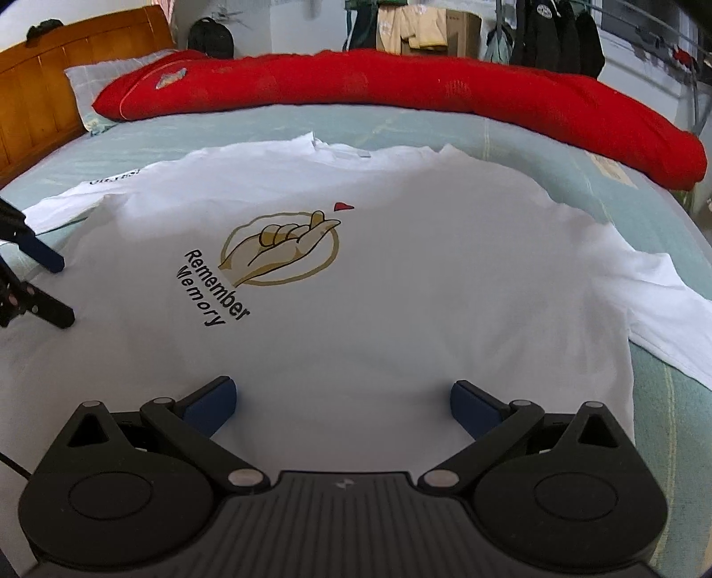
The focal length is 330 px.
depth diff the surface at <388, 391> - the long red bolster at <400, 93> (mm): -382
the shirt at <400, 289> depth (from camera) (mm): 178
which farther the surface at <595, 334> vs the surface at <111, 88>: surface at <111, 88>
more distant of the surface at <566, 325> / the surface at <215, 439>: surface at <566, 325>
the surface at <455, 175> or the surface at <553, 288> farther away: surface at <455, 175>
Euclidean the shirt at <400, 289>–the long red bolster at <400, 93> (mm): 521
